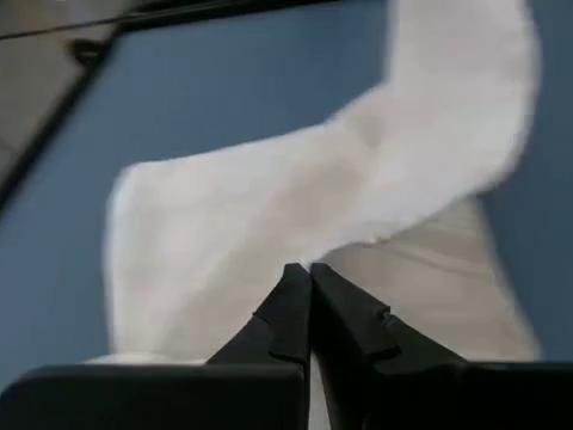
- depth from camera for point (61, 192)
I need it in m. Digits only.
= 0.491
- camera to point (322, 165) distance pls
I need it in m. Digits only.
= 0.412
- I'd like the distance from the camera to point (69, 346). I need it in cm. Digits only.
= 35.5
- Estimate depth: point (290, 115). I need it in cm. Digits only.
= 48.6
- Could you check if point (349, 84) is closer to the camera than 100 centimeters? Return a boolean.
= True
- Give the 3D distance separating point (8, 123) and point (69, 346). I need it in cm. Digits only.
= 229.6
